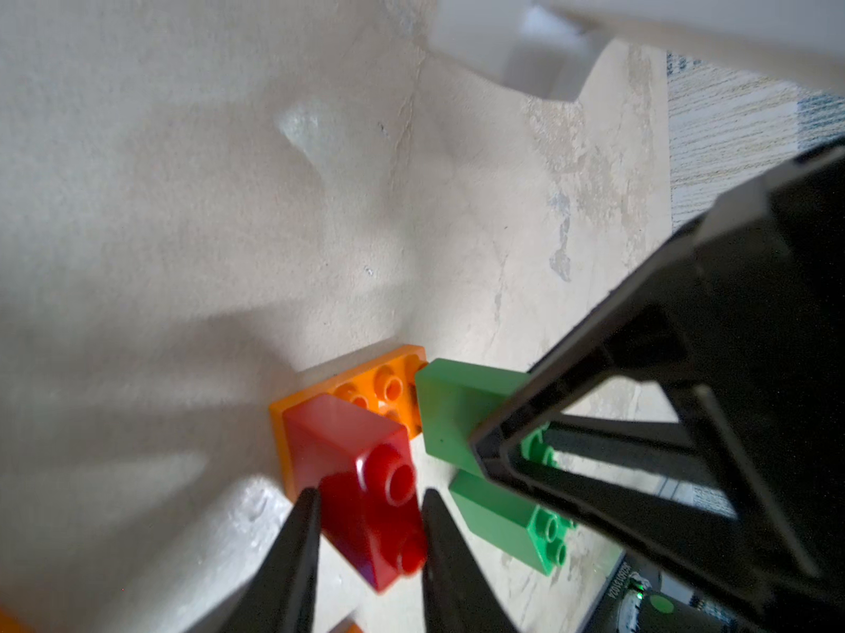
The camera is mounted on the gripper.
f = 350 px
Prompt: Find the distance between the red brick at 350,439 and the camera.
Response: Depth: 3.3 inches.

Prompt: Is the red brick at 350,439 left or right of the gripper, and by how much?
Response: That's 0.2 inches to the left.

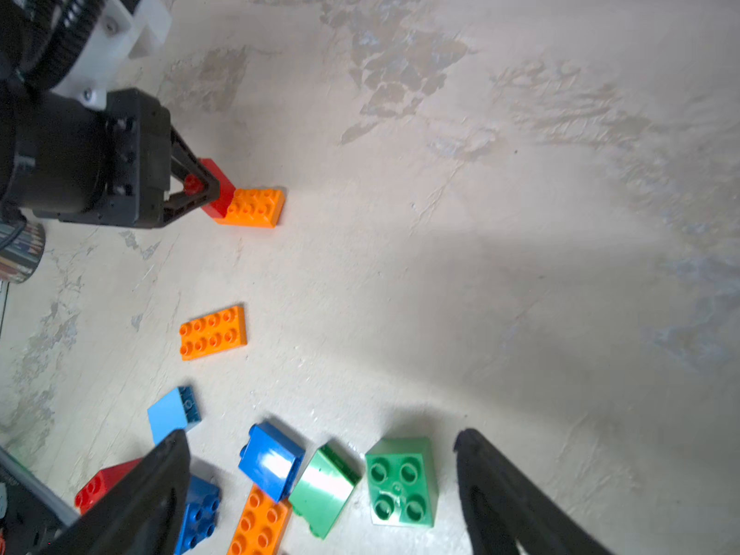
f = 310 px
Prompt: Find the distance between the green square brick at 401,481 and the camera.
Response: Depth: 6.5 inches.

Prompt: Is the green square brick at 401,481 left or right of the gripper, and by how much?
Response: That's 1.6 inches to the right.

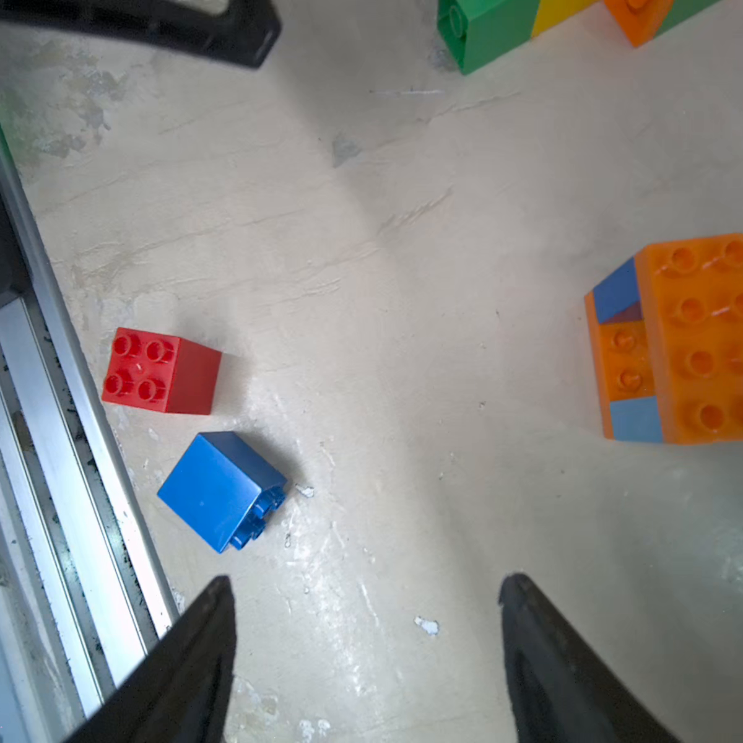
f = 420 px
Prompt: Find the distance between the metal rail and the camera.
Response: Depth: 9.2 inches.

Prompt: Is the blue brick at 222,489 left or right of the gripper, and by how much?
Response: That's 2.5 inches to the left.

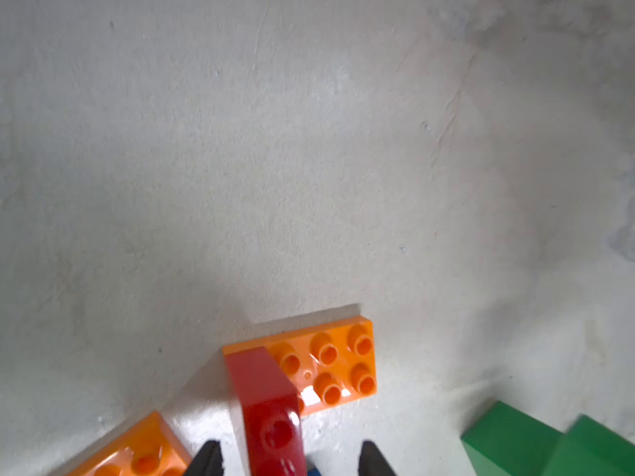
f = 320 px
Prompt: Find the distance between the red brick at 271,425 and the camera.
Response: Depth: 3.2 inches.

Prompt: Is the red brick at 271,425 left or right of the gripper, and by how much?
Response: That's 0.2 inches to the left.

